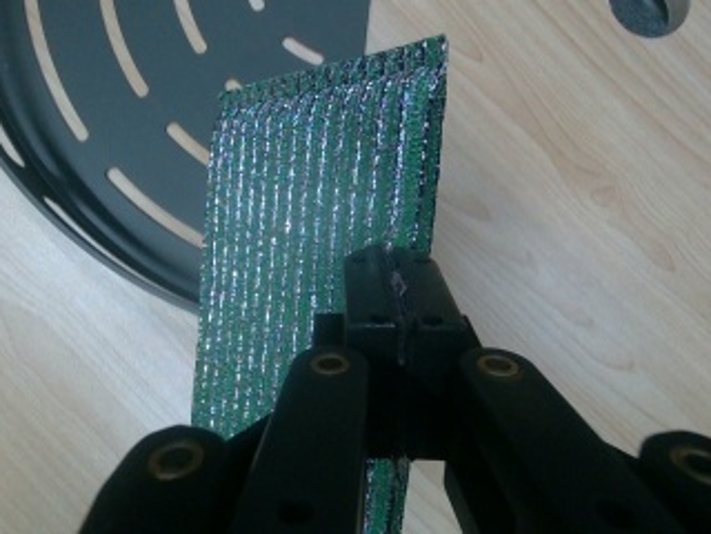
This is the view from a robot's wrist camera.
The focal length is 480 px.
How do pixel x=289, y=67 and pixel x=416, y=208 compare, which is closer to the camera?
pixel x=416, y=208
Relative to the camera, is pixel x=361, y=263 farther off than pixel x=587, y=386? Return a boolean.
false
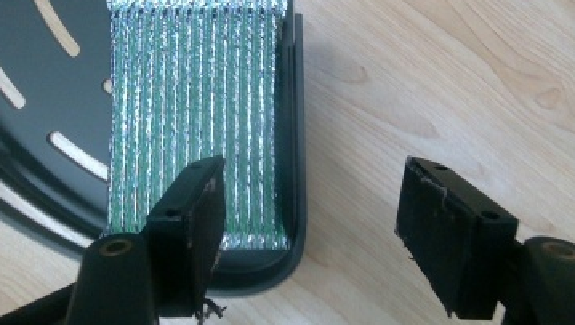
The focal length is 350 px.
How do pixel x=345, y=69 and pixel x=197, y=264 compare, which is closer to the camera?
pixel x=197, y=264
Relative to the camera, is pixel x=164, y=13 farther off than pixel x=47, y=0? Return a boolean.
false
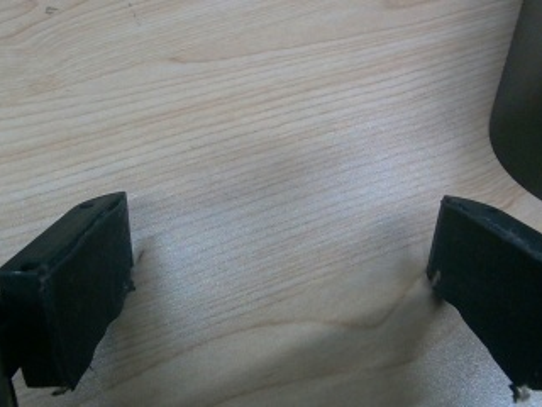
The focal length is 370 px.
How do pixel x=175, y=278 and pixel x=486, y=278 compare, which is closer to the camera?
pixel x=486, y=278
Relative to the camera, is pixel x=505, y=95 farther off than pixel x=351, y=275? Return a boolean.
true
